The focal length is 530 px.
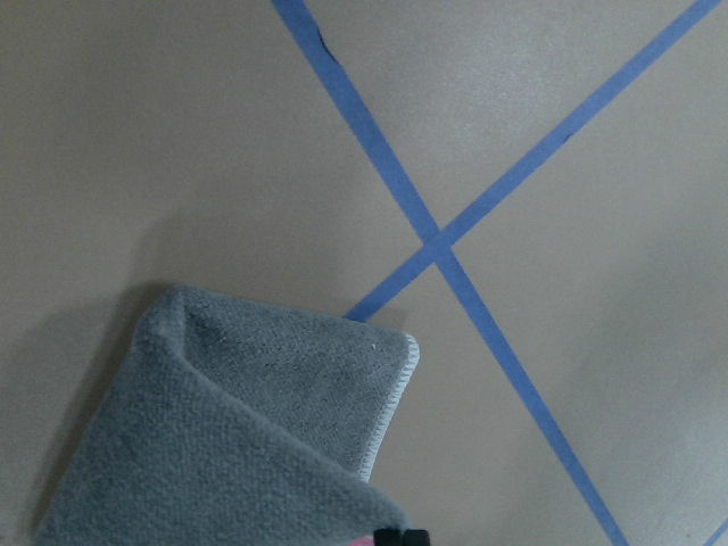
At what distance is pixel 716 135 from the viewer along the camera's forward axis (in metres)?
0.296

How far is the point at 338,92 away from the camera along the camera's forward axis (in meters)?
0.204

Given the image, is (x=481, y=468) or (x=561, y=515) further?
(x=561, y=515)

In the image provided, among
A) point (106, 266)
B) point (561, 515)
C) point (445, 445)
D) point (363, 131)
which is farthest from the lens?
point (561, 515)

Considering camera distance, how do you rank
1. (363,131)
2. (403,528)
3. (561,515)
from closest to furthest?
1. (403,528)
2. (363,131)
3. (561,515)

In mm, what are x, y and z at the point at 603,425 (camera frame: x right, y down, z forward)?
(150, 95, 331)

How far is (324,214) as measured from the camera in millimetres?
216

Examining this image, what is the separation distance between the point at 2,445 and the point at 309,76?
17.6 cm

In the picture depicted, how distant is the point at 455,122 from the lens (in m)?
0.228

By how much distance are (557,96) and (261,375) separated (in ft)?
0.602

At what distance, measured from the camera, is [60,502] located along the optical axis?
0.621 feet

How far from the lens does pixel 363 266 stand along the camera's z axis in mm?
230

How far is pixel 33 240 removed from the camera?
0.177 meters

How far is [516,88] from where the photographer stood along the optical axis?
235 millimetres

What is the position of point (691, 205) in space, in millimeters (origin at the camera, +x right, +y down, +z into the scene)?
(189, -40, 304)

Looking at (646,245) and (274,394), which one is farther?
(646,245)

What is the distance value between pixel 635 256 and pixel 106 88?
27.3cm

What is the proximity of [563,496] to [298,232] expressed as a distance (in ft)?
0.829

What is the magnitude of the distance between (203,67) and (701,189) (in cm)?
27.9

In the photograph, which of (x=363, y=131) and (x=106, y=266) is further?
(x=363, y=131)

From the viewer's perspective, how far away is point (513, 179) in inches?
9.78

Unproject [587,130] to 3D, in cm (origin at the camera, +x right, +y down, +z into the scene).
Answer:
(10.9, -7.1, 25.8)

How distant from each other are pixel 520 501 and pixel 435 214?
0.639ft
